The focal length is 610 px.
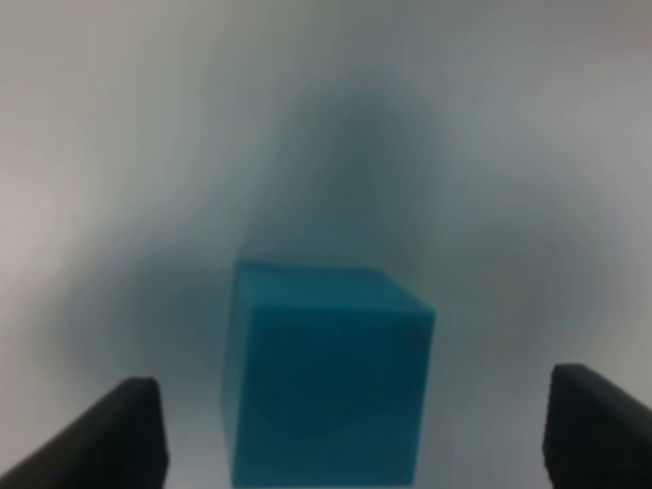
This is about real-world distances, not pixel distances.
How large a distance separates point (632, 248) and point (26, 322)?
0.15 metres

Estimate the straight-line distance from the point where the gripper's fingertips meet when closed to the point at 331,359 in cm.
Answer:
1.0

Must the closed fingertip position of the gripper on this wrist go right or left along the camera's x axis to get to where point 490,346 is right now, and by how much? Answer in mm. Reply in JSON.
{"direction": "right", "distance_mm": 39}

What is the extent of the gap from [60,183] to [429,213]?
3.38 inches

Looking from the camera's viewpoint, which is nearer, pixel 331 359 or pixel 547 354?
pixel 331 359

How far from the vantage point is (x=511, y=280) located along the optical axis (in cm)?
15.9

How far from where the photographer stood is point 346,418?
0.402 ft

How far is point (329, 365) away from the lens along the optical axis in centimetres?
12.0

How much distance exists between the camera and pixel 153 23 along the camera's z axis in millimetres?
133

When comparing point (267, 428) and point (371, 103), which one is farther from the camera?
point (371, 103)

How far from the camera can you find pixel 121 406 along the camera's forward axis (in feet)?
0.34

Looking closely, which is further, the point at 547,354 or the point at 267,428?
the point at 547,354

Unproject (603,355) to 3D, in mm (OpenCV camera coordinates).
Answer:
(76, 29, 168)

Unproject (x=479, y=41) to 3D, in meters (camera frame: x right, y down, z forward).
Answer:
(0.037, -0.050, 0.149)

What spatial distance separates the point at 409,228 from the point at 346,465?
0.06 meters

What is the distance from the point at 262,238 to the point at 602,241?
0.295ft

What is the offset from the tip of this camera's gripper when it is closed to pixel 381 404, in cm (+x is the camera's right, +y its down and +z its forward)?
(0.7, 0.1, 0.4)

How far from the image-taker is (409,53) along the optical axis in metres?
0.14

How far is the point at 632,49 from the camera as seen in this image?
0.516ft

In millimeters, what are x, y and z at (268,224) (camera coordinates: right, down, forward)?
(-13, -6, 147)

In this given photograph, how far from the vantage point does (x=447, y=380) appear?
16.0 cm

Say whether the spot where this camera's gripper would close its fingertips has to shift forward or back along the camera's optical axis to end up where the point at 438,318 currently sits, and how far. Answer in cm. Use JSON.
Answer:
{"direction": "forward", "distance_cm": 3.8}

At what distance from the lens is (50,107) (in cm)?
13.1

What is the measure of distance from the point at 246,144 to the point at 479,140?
57mm
